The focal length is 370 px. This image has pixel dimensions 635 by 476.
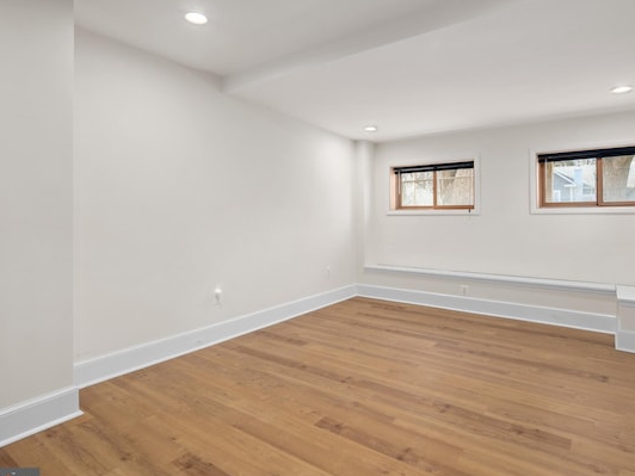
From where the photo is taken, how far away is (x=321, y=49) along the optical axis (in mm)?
2849

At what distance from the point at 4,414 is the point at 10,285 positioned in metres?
0.67

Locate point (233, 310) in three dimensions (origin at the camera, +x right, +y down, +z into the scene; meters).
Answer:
(-0.83, 0.73, 3.77)

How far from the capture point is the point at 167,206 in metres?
3.19

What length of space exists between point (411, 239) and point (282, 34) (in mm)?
3458

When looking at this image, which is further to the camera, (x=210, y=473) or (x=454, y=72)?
(x=454, y=72)

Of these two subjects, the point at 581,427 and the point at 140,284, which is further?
the point at 140,284

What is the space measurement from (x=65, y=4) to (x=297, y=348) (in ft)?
9.55

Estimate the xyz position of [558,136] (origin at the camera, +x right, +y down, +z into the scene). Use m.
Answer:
(2.81, -1.18, 4.20)

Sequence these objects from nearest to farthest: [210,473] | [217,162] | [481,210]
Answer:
[210,473]
[217,162]
[481,210]

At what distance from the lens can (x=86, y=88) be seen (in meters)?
2.68

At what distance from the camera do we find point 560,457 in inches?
69.3

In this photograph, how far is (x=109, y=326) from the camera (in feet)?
9.29

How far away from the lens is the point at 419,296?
501 cm

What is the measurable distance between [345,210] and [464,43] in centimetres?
315

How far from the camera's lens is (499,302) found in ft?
14.4

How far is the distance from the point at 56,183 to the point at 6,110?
0.42 metres

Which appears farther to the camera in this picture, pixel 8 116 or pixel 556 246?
pixel 556 246

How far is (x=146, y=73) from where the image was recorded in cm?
301

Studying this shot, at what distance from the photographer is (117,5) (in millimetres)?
2392

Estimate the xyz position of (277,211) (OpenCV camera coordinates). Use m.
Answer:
(-0.44, -0.30, 4.27)

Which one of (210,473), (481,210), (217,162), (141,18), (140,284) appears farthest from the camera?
(481,210)

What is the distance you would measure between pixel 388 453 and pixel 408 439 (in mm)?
175
